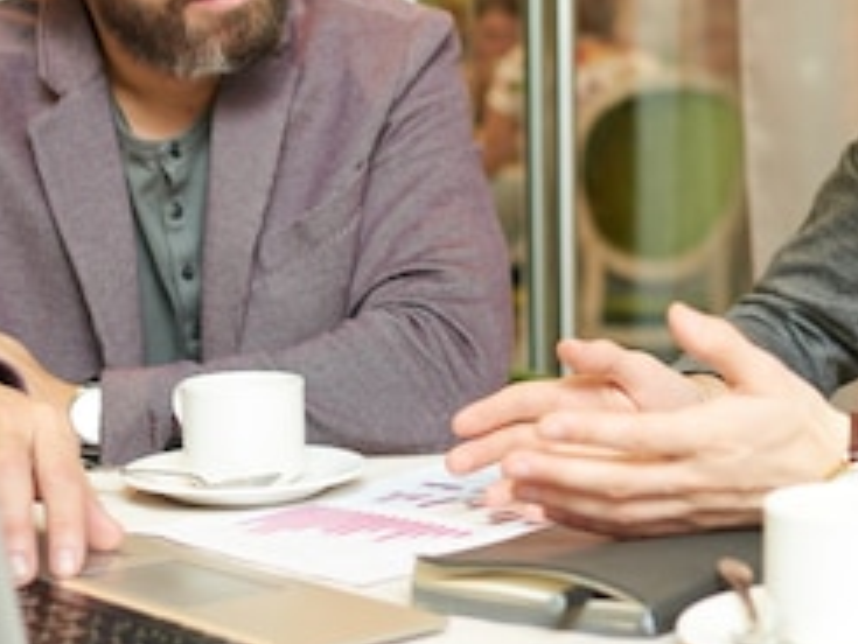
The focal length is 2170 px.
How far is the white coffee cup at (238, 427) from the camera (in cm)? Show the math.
Endpoints: (172, 410), (306, 410)
Actual size ≈ 8.7 cm
Size in pixels = 306 - 172 = 134 px
Distance = focal length × actual size / size in pixels = 2170 × 8.7 / 134 = 140.9 cm
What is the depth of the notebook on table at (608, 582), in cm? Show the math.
Endpoints: (417, 562), (760, 567)
Actual size ≈ 16.9 cm
Size in pixels = √((760 - 417)² + (567 - 562)²) = 343 px
Distance = focal length × actual size / size in pixels = 2170 × 16.9 / 343 = 106.9 cm
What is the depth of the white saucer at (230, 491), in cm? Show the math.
Endpoints: (122, 482), (363, 474)
Actual size ≈ 15.6 cm
Size in pixels = √((363 - 122)² + (482 - 474)²) = 241 px
Distance = focal length × actual size / size in pixels = 2170 × 15.6 / 241 = 140.5 cm
